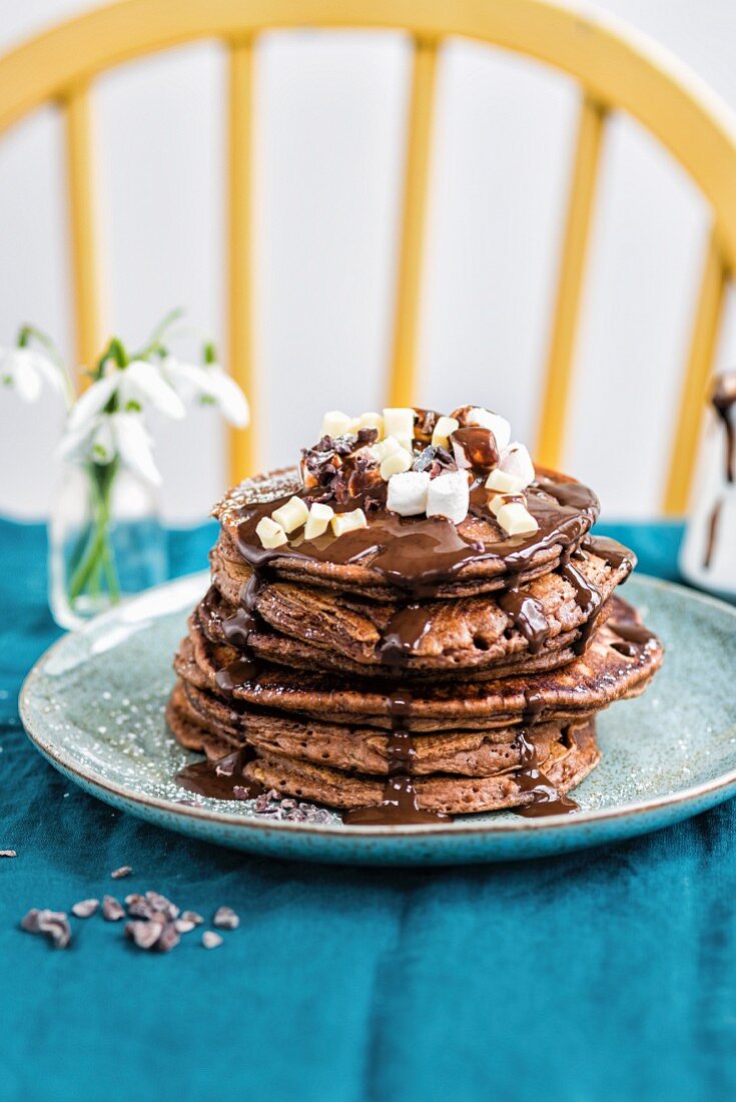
The glass vase at (x=101, y=540) to the chocolate pancake at (x=443, y=702), how far (cm)? Write numbers in words.
Answer:
Nineteen centimetres
Determine whether the glass vase at (x=101, y=540) is narrower than 5 centimetres.
Answer:
Yes
Quick one: depth of the glass vase at (x=101, y=540) (cm)? Write numbers in words.
Answer:
Fifty-eight centimetres
Give me a length estimate for the chocolate pancake at (x=443, y=702). Measure in cm. Write numbers in words.
Answer:
Eleven centimetres
